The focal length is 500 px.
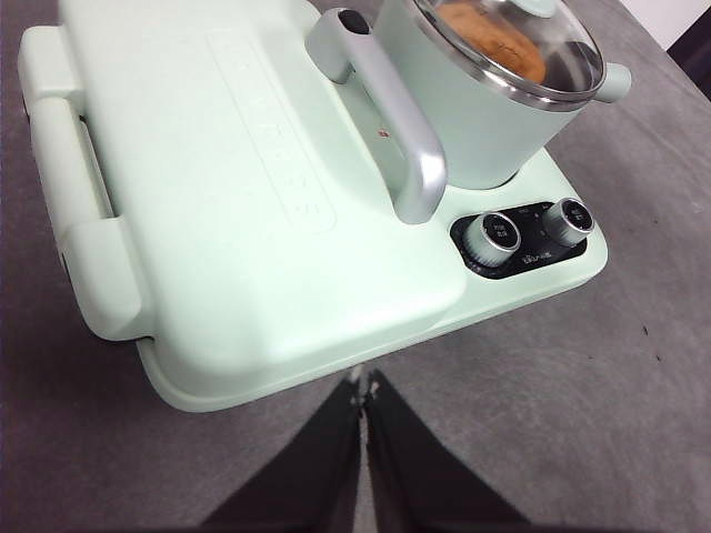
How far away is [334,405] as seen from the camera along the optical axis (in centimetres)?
10.0

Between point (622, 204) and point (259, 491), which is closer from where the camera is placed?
point (259, 491)

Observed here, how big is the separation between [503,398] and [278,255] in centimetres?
20.8

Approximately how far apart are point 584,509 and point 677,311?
24.8cm

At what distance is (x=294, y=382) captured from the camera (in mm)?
258

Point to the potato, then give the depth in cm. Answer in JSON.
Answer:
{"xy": [494, 41], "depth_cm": 33.3}

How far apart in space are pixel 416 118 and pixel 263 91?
0.307 ft

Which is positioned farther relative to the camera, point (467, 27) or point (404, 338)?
point (467, 27)

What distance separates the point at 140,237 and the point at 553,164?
1.134 ft

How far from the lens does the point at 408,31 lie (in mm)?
311

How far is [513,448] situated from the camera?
0.34m

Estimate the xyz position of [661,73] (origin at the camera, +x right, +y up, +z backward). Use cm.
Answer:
(47.2, 30.7, -80.3)

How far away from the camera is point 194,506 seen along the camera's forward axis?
10.02 inches

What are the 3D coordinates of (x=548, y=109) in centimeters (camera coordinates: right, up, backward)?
(11.4, 9.8, -31.3)

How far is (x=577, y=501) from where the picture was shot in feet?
1.11

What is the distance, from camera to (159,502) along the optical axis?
249 mm

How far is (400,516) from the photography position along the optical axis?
0.246ft

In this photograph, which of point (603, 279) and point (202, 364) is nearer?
point (202, 364)
